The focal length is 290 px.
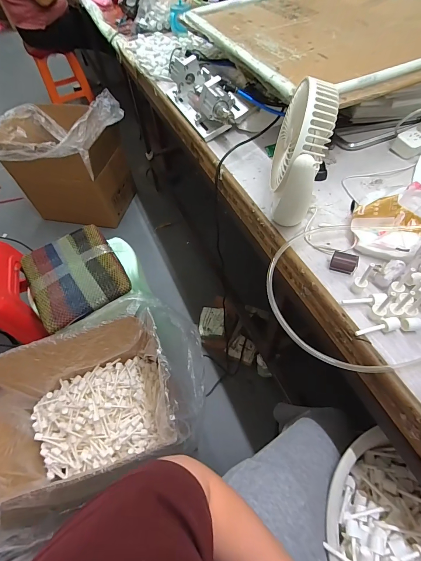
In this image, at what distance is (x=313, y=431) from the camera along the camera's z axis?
0.547 metres

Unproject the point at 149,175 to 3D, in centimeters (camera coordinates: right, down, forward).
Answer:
(-39.3, -67.6, 188.9)

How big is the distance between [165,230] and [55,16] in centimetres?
169.6

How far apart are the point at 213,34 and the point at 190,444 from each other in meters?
1.066

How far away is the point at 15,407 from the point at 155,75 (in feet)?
3.596

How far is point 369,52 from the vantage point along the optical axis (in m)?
0.688

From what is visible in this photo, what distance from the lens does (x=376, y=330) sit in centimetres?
42.7

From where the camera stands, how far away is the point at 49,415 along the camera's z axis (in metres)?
0.868

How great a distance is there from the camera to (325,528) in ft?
1.424

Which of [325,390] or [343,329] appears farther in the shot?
[325,390]

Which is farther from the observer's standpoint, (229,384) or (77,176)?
(77,176)

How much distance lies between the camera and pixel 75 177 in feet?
4.673

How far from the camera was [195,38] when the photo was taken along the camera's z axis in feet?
3.444

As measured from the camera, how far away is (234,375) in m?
1.113

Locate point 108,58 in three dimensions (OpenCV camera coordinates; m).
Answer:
(-0.641, -1.403, 1.848)

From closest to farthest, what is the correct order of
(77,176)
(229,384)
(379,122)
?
(379,122), (229,384), (77,176)

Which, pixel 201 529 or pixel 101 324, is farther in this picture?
pixel 101 324

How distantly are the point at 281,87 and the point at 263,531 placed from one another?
0.704 meters

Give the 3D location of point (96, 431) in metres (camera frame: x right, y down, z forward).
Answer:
(-0.339, 0.450, 0.870)

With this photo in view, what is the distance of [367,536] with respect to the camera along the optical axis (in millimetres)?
426

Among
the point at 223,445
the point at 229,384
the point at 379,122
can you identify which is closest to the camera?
the point at 379,122

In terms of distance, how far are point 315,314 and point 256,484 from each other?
0.280 meters

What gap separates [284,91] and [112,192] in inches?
45.28
